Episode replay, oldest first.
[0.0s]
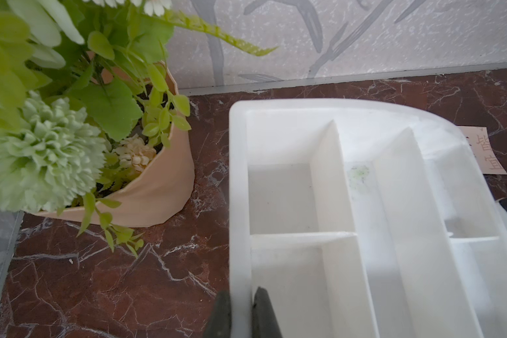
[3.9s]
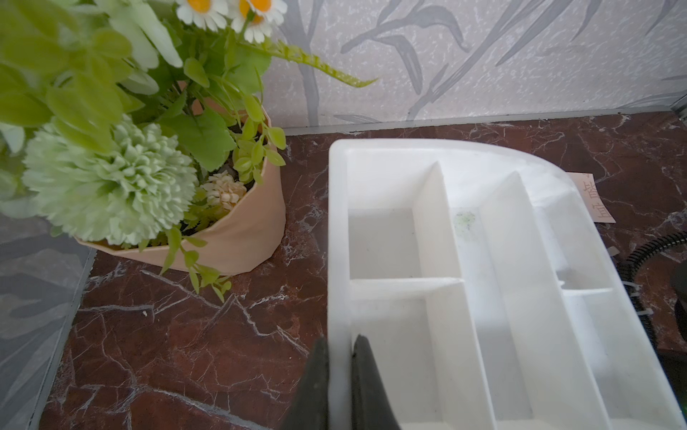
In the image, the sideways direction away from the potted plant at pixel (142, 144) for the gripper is right.
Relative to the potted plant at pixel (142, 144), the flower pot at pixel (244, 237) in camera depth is farther.
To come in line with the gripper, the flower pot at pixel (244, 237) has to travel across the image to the right.
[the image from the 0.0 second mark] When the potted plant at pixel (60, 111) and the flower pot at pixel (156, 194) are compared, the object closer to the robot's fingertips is the potted plant.
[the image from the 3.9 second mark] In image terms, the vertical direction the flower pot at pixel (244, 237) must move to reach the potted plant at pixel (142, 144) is up.
